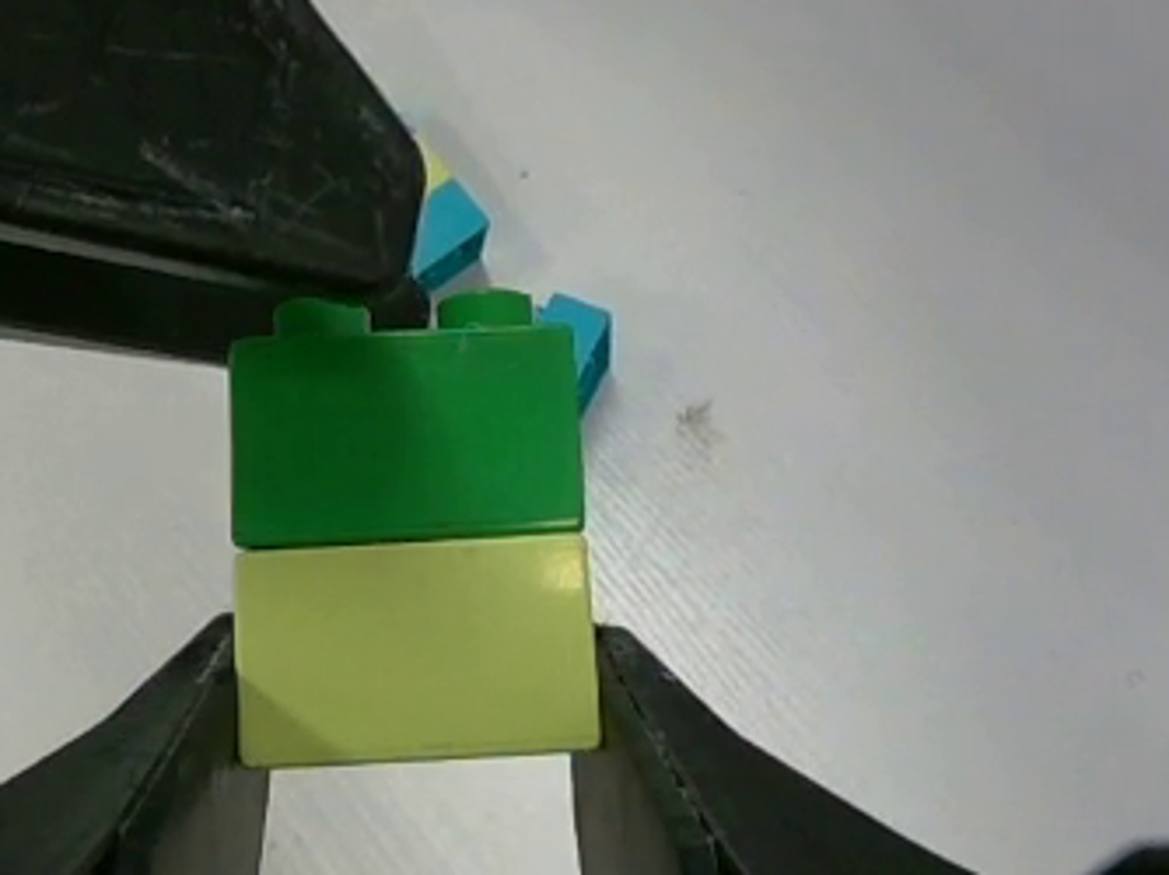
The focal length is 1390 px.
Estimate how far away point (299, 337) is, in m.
0.13
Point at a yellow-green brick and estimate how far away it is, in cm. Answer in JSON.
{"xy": [379, 652], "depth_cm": 12.2}
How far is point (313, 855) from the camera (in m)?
0.38
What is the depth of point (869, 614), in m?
0.39
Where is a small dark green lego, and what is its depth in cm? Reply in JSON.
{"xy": [365, 435], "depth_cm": 12.4}
